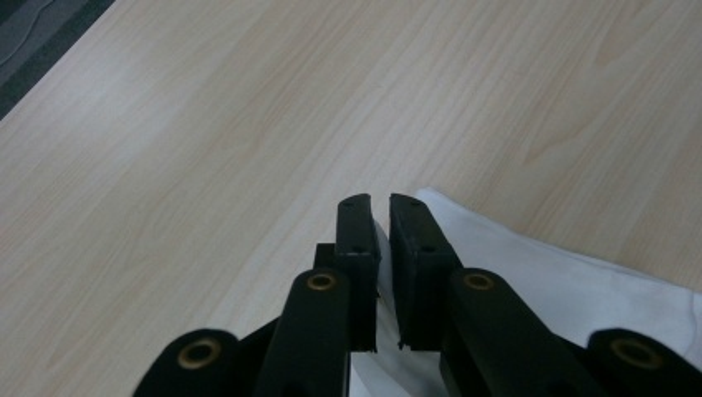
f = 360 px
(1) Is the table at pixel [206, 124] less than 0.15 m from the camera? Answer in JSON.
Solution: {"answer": false}
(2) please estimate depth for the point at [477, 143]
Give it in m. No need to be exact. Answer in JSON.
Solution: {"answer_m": 0.23}
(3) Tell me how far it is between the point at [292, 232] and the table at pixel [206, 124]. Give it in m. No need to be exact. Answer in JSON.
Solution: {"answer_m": 0.10}
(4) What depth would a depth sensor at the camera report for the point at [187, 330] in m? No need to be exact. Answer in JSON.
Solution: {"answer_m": 0.22}
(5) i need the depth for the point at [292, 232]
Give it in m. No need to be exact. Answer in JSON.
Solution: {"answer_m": 0.23}
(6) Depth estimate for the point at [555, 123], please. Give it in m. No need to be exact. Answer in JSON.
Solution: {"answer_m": 0.23}
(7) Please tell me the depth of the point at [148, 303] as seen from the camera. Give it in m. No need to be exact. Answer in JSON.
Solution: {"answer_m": 0.23}
